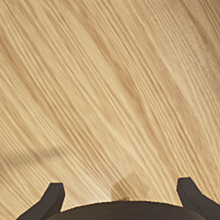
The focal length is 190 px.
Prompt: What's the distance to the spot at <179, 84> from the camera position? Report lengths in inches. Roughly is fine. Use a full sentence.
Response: The camera sees the spot at <179, 84> at a depth of 8in.

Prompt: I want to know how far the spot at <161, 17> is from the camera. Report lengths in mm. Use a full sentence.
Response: The estimated depth of the spot at <161, 17> from the camera is 175mm.

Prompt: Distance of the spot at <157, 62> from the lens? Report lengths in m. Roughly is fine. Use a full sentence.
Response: The camera sees the spot at <157, 62> at a depth of 0.19m.

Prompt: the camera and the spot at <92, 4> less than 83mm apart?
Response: No

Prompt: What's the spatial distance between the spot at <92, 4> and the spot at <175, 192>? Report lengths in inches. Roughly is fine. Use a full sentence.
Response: The real-world distance between the spot at <92, 4> and the spot at <175, 192> is approximately 10in.

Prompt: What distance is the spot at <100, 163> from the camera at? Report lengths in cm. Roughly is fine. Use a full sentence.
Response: The depth of the spot at <100, 163> is 21cm.

